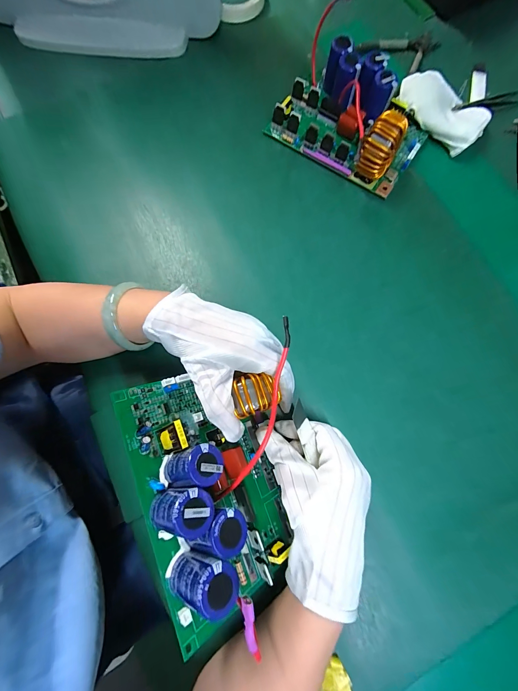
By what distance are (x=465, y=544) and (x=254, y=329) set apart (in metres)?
0.309

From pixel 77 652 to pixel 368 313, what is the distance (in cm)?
41.4

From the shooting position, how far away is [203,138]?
382 millimetres

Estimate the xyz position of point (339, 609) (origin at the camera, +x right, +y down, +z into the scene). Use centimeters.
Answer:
(5.7, 18.9, 19.9)

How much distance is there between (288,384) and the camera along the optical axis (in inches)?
10.37

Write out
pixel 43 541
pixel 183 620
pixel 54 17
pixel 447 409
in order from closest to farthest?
pixel 183 620 < pixel 43 541 < pixel 447 409 < pixel 54 17

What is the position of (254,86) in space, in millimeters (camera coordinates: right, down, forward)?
(-7, -383, 410)

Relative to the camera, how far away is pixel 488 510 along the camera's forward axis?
0.293 m

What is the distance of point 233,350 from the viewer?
0.238 m

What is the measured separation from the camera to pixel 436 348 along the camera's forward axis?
0.331m

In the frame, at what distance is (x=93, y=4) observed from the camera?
0.386 meters

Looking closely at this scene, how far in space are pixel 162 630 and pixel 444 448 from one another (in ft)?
2.863

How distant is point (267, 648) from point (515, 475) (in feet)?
0.981

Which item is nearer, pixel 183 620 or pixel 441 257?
pixel 183 620

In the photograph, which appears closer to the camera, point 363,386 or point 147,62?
point 363,386

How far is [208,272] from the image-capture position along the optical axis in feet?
1.152

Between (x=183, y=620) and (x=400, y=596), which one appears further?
(x=400, y=596)

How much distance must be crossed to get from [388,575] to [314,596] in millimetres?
131

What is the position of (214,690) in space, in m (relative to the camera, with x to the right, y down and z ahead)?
(-0.038, 0.293, 0.236)

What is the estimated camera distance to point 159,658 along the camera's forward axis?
0.676 metres

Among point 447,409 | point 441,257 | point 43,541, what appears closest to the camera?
point 43,541

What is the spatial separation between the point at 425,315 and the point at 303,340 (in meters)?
0.154

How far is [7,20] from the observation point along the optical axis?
0.410 m
